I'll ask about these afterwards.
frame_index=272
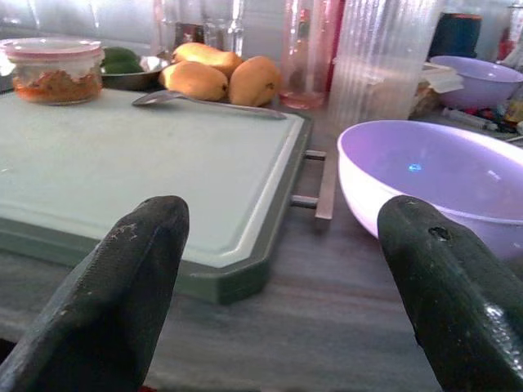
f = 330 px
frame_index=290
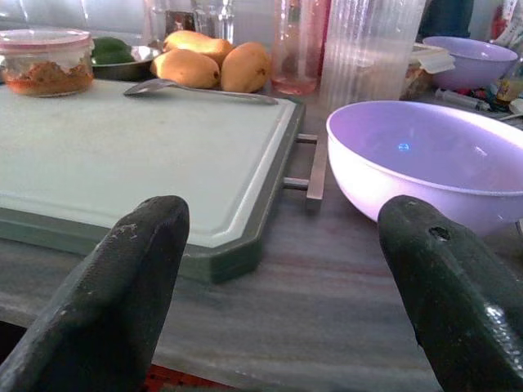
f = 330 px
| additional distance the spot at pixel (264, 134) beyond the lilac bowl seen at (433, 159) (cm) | 5 |
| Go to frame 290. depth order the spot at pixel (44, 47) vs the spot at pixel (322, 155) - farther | spot at pixel (44, 47) |
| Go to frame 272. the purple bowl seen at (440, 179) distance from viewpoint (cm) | 26 |
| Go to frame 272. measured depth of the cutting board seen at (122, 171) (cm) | 25 |
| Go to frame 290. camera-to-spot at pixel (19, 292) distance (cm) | 18 |
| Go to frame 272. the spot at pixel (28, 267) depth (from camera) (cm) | 19 |
